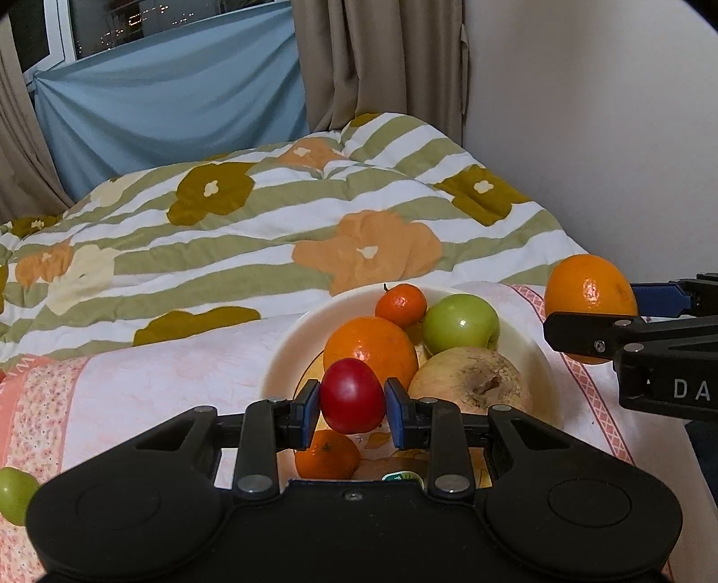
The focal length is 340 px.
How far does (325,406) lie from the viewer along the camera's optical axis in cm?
14.0

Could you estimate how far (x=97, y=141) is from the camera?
3.147ft

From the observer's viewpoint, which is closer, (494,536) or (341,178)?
(494,536)

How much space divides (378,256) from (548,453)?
564 millimetres

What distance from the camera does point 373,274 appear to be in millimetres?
588

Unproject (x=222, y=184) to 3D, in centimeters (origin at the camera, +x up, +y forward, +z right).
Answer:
(32.4, 76.6, -33.6)

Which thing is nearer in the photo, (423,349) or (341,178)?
(423,349)

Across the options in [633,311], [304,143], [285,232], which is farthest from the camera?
[304,143]

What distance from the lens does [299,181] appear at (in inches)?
28.60

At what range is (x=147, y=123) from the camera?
101.1 centimetres

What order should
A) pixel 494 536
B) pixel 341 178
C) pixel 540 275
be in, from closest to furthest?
1. pixel 494 536
2. pixel 540 275
3. pixel 341 178

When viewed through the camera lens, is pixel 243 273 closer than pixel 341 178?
Yes

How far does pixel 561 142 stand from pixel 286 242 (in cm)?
82.3

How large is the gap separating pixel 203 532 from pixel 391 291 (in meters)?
0.212

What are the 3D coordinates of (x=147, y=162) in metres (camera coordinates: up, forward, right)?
(0.634, 1.120, -0.875)

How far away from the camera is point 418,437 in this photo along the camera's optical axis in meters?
0.104

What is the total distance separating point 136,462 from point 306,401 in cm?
6.9

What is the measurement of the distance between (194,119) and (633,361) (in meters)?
1.470

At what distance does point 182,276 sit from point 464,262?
55.4 centimetres

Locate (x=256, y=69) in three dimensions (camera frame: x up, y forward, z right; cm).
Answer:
(94.8, 101.7, -38.4)

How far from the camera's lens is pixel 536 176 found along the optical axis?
2.965 ft

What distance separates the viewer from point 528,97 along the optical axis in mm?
786

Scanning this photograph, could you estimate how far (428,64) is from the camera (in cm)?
100.3
